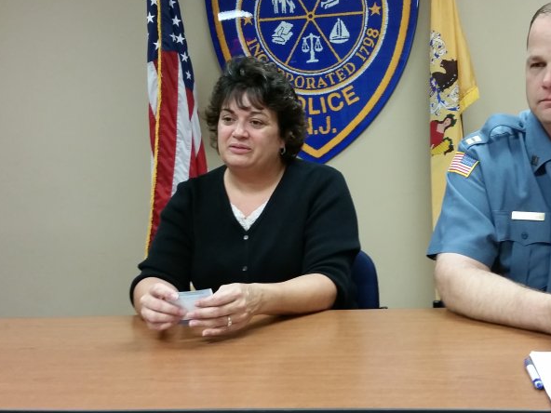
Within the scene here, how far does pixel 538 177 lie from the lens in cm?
150

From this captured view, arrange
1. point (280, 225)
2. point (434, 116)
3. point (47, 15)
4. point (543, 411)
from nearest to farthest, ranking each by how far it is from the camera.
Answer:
point (543, 411)
point (280, 225)
point (434, 116)
point (47, 15)

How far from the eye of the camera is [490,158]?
5.10ft

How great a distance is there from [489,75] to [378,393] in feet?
7.65

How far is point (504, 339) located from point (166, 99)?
2218mm

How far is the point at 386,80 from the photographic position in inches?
119

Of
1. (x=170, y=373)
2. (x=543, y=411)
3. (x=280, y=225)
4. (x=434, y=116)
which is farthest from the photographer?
(x=434, y=116)

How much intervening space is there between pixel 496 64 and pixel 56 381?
247 centimetres

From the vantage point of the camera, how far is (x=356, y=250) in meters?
1.66

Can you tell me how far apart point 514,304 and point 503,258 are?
31cm

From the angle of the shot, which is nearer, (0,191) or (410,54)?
(410,54)

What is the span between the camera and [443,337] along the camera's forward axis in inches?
47.7

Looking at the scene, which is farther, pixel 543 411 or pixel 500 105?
pixel 500 105

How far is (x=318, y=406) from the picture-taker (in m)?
0.93

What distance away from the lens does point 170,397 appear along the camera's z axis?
102 centimetres

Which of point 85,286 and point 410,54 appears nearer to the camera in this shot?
point 410,54

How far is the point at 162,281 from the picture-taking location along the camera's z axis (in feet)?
5.42

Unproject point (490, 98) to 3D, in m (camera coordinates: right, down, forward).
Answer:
(1.02, -0.52, 2.95)

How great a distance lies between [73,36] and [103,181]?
0.77 meters

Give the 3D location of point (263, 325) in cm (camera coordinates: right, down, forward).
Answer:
(-2, 26, 142)

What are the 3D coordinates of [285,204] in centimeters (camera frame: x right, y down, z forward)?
(3, -1, 173)

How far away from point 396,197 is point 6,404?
232cm

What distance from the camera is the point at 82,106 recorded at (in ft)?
11.3
